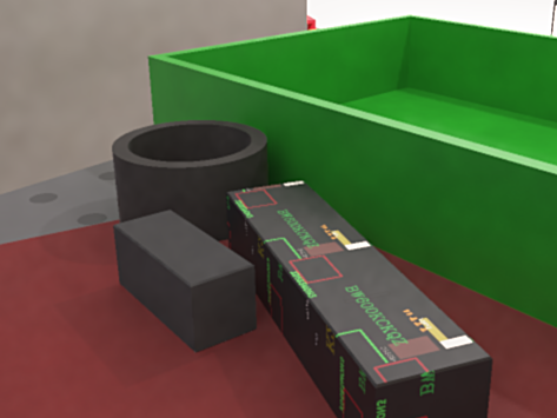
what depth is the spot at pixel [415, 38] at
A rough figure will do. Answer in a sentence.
The camera is separated from the spot at pixel [415, 38] by 0.75m.
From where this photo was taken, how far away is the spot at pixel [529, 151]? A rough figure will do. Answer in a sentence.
From the viewpoint of this photo, the spot at pixel [529, 151] is 0.59m away.
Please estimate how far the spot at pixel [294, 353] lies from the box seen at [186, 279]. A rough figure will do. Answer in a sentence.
The spot at pixel [294, 353] and the box seen at [186, 279] are 0.06m apart.
